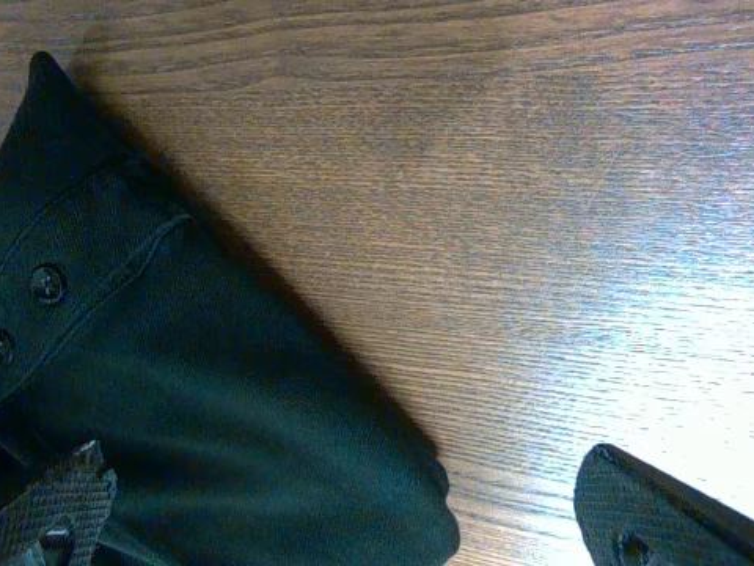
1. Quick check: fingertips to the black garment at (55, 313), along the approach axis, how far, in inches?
3.2 inches
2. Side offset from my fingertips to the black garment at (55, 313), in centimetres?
9.9 centimetres to the left
